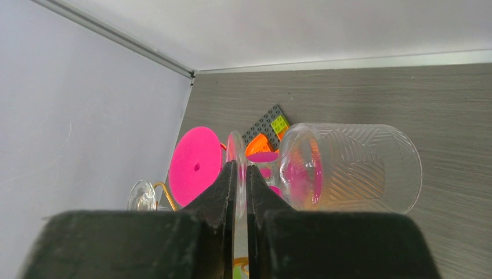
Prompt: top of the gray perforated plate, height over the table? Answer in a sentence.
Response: The top of the gray perforated plate is 1.5 cm above the table.

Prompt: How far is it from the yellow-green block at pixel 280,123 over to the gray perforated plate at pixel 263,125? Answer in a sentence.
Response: The actual distance between the yellow-green block at pixel 280,123 and the gray perforated plate at pixel 263,125 is close to 6.1 cm.

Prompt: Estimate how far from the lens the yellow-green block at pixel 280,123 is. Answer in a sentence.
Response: The distance from the camera to the yellow-green block at pixel 280,123 is 57.0 cm.

